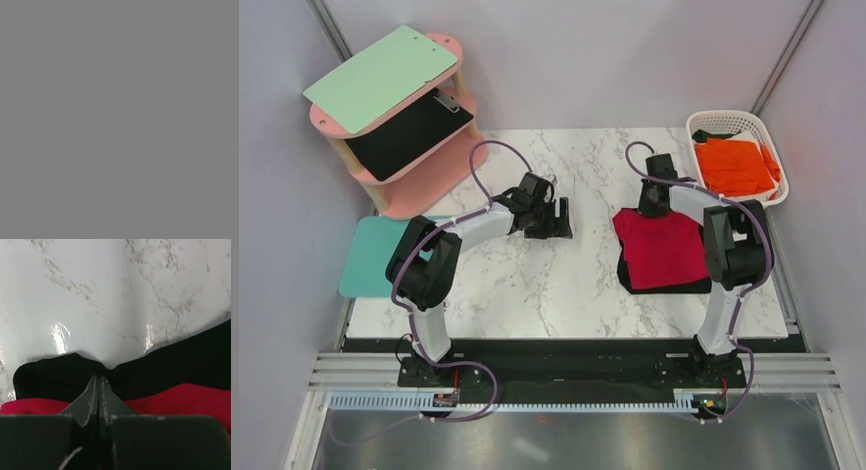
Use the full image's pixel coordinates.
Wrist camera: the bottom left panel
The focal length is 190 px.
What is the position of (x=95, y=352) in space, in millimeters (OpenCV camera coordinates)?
(-16, -1, 147)

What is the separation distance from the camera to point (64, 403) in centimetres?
14.9

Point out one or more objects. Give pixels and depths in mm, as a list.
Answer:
- crimson red t-shirt (179, 395): 144 mm
- black t-shirt (55, 376): 148 mm

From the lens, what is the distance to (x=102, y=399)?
0.10 meters

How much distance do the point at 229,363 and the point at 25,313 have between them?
0.501 feet

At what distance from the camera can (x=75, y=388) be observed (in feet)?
0.49

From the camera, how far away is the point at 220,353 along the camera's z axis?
0.14 m

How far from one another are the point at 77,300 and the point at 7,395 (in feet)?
0.35

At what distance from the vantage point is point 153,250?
12.3 cm

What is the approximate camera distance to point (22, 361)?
15.1 centimetres

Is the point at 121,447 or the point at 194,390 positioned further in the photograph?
the point at 194,390

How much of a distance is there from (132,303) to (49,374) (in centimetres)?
8.5

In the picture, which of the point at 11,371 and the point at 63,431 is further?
the point at 11,371

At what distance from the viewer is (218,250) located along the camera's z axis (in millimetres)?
122

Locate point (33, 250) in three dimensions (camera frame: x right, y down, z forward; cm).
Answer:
(-5.6, -7.1, 12.5)

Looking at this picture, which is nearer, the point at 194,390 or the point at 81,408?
the point at 81,408

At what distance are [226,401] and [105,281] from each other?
121 mm

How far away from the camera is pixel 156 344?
0.14 metres
